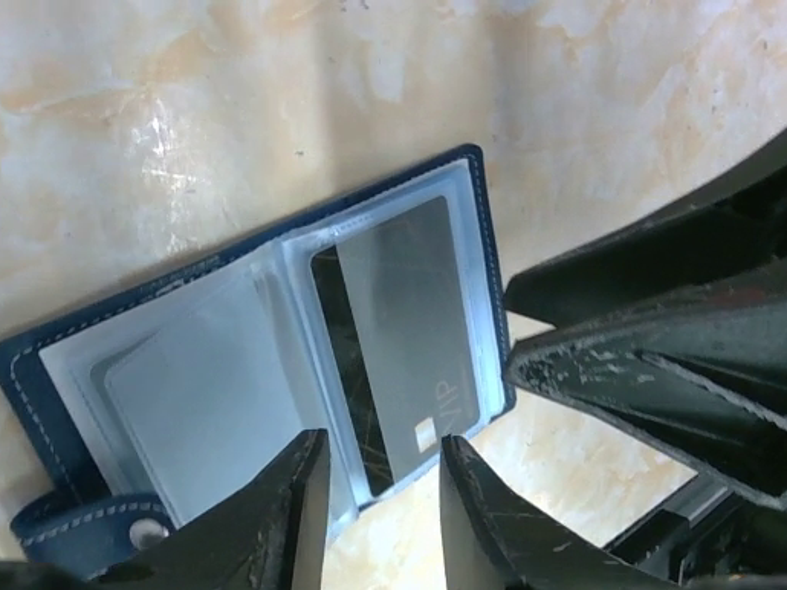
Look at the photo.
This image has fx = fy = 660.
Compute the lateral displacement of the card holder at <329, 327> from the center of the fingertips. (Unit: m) 0.014m left
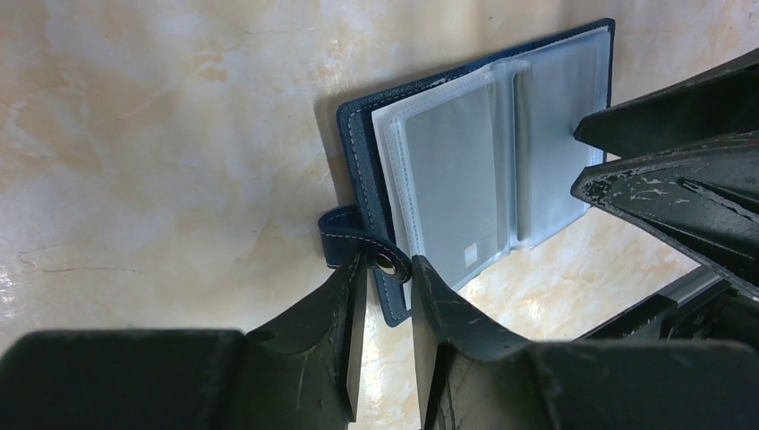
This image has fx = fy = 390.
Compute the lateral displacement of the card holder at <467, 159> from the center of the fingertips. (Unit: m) 0.034m right
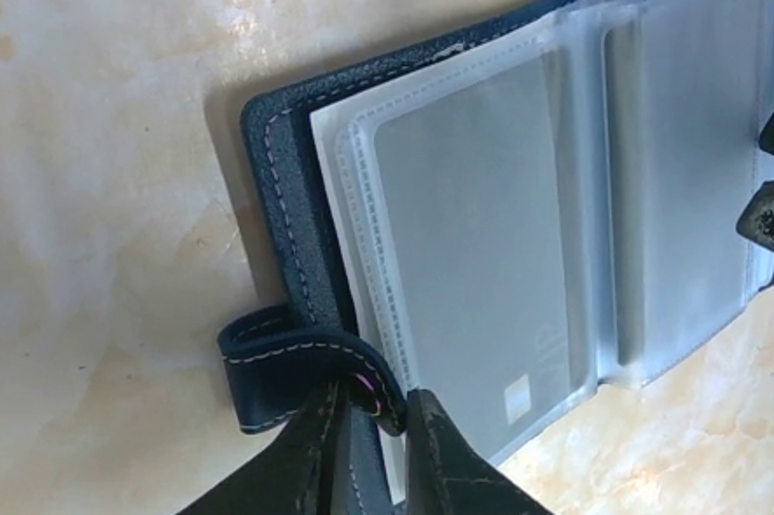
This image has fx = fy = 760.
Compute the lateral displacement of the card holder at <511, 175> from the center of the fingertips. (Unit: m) 0.029m right
